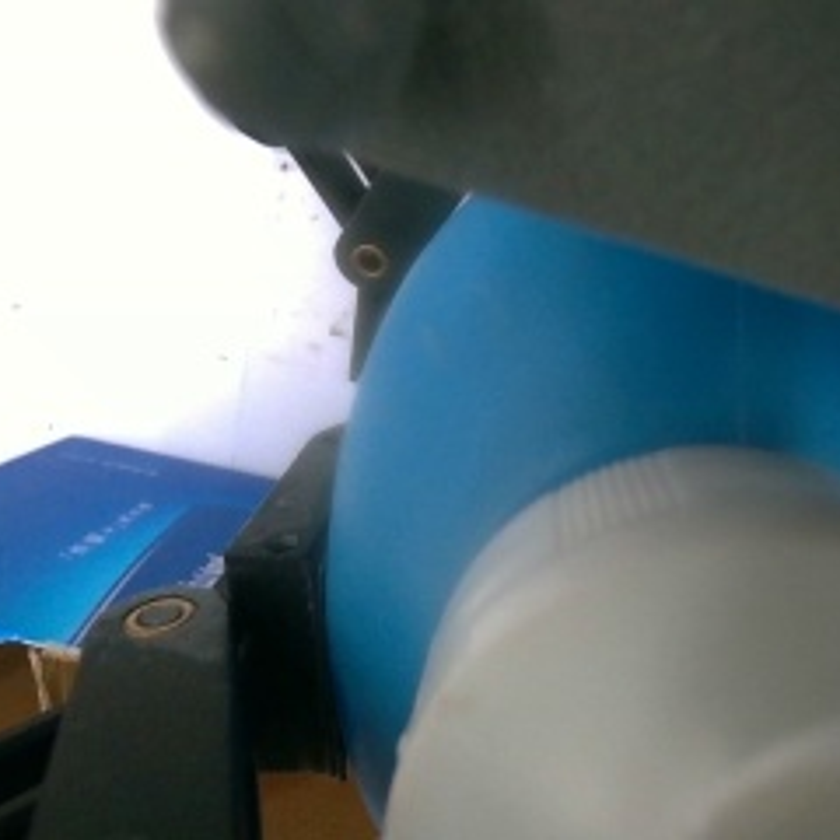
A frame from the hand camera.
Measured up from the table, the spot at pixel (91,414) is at 0.0cm.
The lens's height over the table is 35.1cm.
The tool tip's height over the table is 24.3cm.
